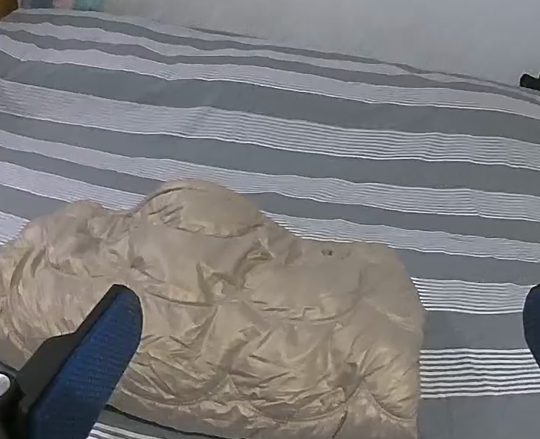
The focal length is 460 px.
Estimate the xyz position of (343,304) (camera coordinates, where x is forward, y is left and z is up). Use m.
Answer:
(0.435, -0.068, -0.082)

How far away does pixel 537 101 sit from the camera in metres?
1.260

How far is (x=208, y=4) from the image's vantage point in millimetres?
1593

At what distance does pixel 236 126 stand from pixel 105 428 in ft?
2.688

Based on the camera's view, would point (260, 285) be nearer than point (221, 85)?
Yes

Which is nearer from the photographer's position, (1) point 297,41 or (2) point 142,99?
(2) point 142,99

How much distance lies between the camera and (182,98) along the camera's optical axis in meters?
1.144

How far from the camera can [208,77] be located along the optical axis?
116.8cm

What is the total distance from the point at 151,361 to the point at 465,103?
3.556ft

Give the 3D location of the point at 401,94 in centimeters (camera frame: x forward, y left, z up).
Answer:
(117.6, -34.7, 33.1)

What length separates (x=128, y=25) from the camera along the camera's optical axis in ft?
4.606

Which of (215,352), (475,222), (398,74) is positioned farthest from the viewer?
(398,74)

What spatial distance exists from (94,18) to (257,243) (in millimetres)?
1288

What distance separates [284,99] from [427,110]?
14.68 inches

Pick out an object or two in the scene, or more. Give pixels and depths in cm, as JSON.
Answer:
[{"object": "folded beige jacket", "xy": [209, 312], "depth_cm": 41.2}]

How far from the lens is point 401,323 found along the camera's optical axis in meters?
0.430

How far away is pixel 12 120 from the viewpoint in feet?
3.551

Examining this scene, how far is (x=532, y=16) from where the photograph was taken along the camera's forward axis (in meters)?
1.465
